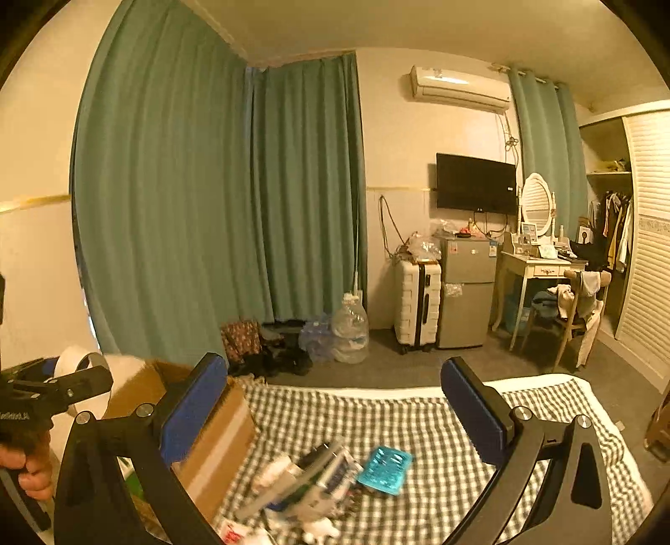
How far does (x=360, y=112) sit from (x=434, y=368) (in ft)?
6.428

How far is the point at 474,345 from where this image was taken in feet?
5.508

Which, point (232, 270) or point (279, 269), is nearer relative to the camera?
point (232, 270)

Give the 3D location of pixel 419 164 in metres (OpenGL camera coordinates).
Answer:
(0.648, 0.892, -1.762)

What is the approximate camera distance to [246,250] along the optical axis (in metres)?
1.932

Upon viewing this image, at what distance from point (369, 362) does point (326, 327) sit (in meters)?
0.377

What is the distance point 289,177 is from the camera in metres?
1.944

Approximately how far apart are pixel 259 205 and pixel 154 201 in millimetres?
1104

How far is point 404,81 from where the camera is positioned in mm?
1588

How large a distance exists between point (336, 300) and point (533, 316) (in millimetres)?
1580

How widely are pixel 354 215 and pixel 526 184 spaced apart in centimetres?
149.3

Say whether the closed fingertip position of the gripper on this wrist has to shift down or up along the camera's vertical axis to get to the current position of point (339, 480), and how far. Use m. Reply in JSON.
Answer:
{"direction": "down", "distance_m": 0.235}

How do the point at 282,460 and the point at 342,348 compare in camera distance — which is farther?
the point at 342,348

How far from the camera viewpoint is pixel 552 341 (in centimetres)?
151.2

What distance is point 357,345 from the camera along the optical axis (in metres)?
1.630

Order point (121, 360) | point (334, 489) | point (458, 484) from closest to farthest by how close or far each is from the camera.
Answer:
point (334, 489) < point (458, 484) < point (121, 360)

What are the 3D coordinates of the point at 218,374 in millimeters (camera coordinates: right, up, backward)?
(-47, -38, -93)

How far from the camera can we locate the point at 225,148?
1.519 metres

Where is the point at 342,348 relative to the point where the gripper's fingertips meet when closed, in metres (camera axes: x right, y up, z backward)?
(0.046, -0.398, -1.508)

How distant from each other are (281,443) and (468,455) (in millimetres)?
347

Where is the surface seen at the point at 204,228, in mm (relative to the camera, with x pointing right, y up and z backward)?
(-775, 314, -1382)

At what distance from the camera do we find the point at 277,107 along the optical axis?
178.5 centimetres

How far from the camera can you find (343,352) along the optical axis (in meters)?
1.641

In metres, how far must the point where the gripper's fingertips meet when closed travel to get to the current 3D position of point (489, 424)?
0.083

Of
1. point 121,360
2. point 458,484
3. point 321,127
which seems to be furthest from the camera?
point 321,127

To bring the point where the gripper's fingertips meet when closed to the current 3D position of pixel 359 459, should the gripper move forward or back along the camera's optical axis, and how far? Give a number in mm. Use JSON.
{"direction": "forward", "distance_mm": 244}

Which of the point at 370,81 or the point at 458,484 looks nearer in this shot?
the point at 458,484
